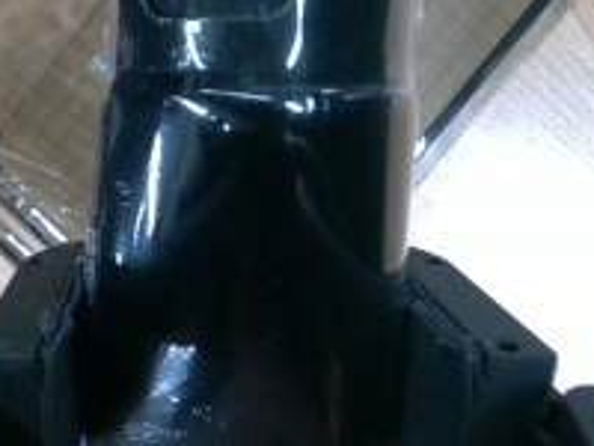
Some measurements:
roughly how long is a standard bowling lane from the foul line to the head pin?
60 feet, about 18.3 metres
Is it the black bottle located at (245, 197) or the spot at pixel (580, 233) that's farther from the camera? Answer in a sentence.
That's the spot at pixel (580, 233).
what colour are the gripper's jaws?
they're black.
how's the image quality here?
soft and grainy, with blown-out highlights
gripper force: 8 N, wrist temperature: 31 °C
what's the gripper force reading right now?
the gripper force is reading 8 N.
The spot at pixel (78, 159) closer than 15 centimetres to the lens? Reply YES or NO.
NO.
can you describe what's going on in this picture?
a big shiny dark object fills the middle of the view, with a gripper jaw on either side of it. behind it there's a brownish surface with a faint grid pattern on the left, and a very bright, pale area on the right.
